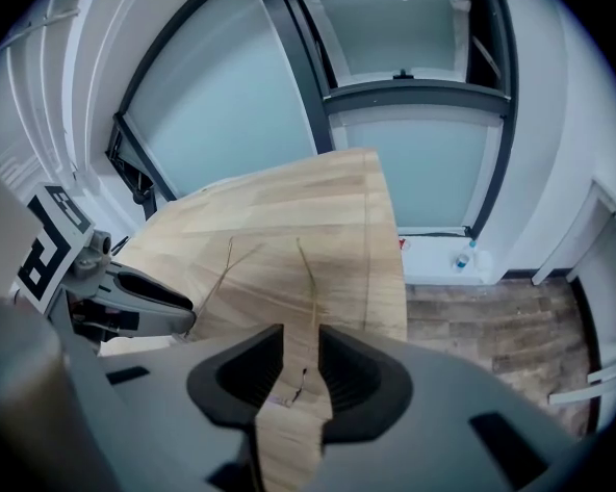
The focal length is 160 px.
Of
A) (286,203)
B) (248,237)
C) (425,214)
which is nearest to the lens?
(248,237)

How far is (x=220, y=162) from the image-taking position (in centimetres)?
86.0

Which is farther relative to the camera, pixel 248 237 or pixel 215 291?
pixel 248 237

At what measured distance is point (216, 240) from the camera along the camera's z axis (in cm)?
26.4

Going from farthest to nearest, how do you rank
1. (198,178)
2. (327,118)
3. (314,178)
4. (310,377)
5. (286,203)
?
(198,178)
(327,118)
(314,178)
(286,203)
(310,377)

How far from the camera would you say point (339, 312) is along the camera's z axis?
0.13 metres

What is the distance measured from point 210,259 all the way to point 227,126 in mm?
861

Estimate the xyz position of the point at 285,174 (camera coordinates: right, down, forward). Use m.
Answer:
(-0.060, -0.198, 0.403)

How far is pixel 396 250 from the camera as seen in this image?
15.2 cm

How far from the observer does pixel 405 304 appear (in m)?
0.11

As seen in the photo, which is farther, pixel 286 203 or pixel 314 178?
pixel 314 178

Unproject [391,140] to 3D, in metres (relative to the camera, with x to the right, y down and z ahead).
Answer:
(0.389, -0.484, 0.596)

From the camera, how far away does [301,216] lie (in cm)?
23.9

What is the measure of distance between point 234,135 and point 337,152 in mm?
667

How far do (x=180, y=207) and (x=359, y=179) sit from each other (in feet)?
2.41

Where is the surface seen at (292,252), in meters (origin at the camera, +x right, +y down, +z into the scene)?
(-0.019, 0.008, 0.191)

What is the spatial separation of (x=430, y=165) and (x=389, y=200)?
71.1 centimetres

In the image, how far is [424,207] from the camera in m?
0.79

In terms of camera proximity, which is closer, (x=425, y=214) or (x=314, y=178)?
(x=314, y=178)

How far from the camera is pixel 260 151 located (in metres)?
0.78

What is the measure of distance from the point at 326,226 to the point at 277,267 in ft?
0.28

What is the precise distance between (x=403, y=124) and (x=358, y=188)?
0.61 meters

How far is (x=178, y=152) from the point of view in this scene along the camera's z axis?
81.3cm
